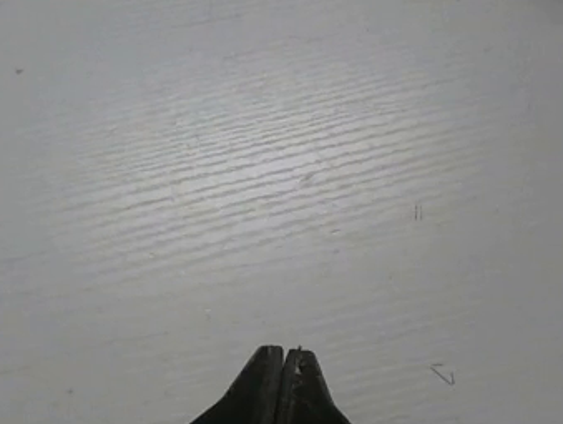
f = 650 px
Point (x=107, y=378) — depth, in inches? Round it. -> 10 inches
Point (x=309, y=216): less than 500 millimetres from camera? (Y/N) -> Y
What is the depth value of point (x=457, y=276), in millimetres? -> 273 millimetres
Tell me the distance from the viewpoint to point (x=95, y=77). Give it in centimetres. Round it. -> 28 centimetres
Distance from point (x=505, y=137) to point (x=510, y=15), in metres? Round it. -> 0.05 metres
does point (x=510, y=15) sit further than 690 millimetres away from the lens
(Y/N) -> N
